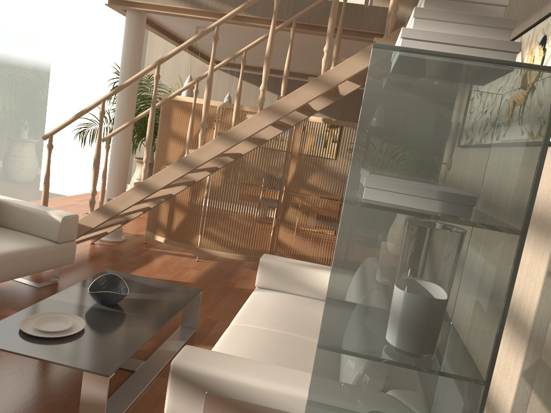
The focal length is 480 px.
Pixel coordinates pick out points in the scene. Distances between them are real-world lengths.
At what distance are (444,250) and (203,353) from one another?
1.08m

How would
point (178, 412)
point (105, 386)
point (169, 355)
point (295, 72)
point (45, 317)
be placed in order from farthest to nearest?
point (295, 72) > point (169, 355) > point (45, 317) > point (105, 386) > point (178, 412)

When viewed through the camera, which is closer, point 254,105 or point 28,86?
point 28,86

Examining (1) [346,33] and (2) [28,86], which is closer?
(1) [346,33]

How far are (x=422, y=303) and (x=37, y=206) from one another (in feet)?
11.2

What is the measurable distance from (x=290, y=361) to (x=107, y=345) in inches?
34.2

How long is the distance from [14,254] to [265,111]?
1.97m

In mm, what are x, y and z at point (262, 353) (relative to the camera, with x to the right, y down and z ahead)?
(-61, 680, 2206)

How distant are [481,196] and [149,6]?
4578 mm

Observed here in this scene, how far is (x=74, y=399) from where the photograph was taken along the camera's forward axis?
90.2 inches

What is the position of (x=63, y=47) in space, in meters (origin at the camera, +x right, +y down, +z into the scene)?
(-2.90, -2.18, 6.53)

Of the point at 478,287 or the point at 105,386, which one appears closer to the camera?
the point at 478,287

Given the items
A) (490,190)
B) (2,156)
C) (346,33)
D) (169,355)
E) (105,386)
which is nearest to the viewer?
(490,190)

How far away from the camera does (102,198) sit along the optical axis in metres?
4.86

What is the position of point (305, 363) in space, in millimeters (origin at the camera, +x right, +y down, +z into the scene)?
(139, 717, 2180)

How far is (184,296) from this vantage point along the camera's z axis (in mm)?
3052

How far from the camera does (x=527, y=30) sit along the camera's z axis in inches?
77.4

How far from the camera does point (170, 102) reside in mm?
4978

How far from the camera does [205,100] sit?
3.62 meters

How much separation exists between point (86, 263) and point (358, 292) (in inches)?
150

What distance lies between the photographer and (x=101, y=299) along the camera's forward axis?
2.61 meters

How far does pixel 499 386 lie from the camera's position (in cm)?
162

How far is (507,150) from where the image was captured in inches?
36.1
